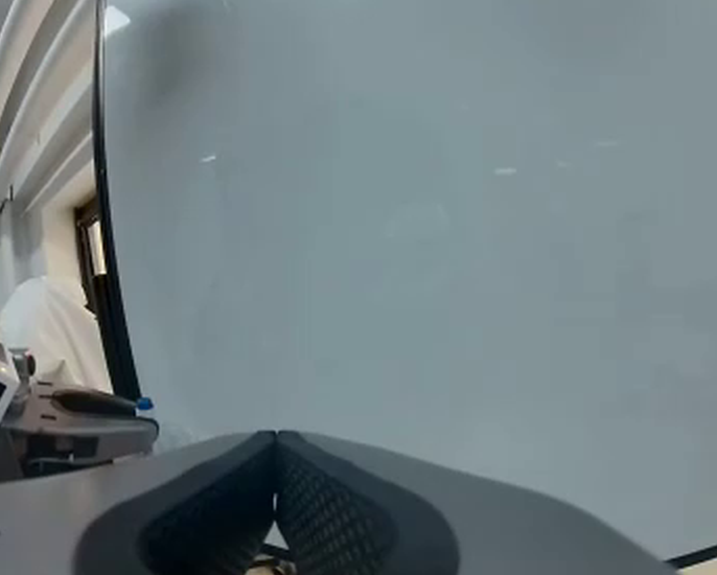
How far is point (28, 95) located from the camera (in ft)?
2.399

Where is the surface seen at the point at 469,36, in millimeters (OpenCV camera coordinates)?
(81, -162, 178)

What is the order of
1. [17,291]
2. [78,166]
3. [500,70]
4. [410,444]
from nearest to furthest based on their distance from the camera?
1. [500,70]
2. [410,444]
3. [17,291]
4. [78,166]

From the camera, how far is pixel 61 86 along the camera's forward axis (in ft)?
2.602

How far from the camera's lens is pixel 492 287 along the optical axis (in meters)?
0.202

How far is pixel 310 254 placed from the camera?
0.737 ft

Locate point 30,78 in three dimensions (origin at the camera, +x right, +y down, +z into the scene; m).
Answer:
(-1.347, -0.930, 0.730)

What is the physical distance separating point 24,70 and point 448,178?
169.2cm

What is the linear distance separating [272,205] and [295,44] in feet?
0.417

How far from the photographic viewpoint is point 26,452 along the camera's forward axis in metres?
0.125

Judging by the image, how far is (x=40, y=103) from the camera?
81.6 cm

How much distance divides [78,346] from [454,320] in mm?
986

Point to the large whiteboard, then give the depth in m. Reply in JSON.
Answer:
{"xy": [513, 153], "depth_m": 0.186}

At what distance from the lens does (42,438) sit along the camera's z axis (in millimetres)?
133

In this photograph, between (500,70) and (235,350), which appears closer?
(500,70)

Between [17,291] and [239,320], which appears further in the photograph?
[17,291]

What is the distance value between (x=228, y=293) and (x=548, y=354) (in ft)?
0.784

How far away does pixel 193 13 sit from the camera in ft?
0.691
